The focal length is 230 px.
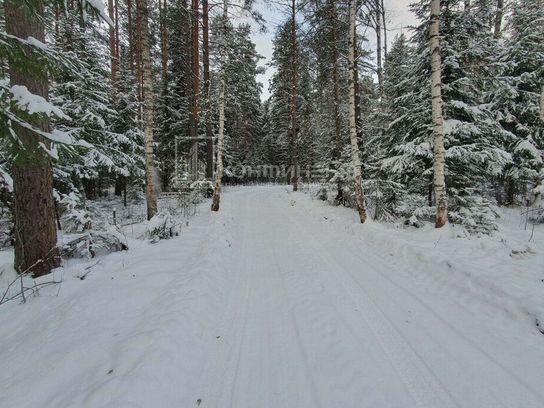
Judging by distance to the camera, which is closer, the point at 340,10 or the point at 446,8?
the point at 446,8

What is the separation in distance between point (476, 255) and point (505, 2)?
17793 millimetres

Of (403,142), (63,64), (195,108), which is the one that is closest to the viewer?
(63,64)

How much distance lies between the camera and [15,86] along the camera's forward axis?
2.56 metres

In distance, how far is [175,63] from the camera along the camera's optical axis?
16.6 metres

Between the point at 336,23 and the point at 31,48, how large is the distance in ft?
39.4

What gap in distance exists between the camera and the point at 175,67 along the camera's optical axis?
16608 millimetres

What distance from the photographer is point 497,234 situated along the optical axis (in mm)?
5320

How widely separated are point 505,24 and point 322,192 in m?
14.0

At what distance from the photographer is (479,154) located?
6.35 m

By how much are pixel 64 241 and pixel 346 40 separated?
12710 mm

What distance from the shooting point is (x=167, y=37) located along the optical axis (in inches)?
611

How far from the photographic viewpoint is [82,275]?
3948 mm

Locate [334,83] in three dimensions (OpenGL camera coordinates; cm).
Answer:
(337, 645, -1219)

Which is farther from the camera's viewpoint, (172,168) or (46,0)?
(172,168)

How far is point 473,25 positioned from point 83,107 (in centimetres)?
1399

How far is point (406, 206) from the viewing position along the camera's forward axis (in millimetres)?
7381

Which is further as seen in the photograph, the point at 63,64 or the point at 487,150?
the point at 487,150

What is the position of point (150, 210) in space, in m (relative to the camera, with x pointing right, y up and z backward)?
(-4.24, -0.21, -8.00)

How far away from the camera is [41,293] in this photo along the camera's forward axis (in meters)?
3.45

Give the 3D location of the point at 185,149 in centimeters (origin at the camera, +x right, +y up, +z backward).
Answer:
(-628, 399, -1668)

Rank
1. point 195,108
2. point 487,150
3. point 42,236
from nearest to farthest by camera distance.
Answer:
1. point 42,236
2. point 487,150
3. point 195,108

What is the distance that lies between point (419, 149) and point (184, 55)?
16.2m
